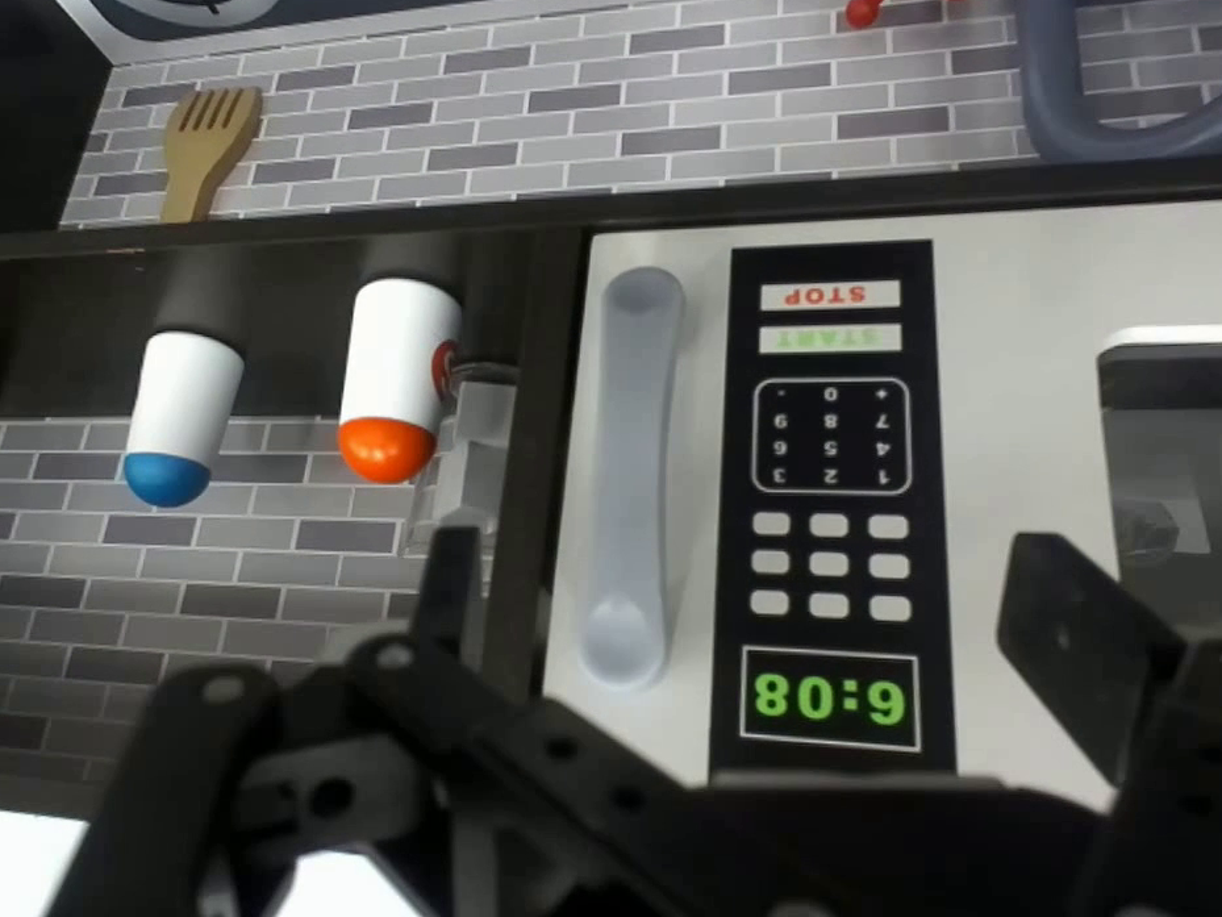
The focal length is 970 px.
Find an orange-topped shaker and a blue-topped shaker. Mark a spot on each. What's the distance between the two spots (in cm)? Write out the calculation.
Orange-topped shaker: pixel (399, 365), depth ≈ 27.9 cm
Blue-topped shaker: pixel (184, 404), depth ≈ 32.9 cm
Difference across the image ≈ 8.2 cm
Depth difference = 32.9 − 27.9 = 5.0 cm
Distance = √(difference across the image² + depth difference²) = √(8.2² + 5.0²) = 9.6 cm
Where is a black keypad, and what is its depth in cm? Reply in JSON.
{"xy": [830, 497], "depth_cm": 21.7}
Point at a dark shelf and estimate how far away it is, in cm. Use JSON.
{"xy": [284, 325], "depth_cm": 32.4}
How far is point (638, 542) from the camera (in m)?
0.20
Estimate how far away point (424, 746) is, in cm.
10.1
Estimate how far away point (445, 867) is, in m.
0.10
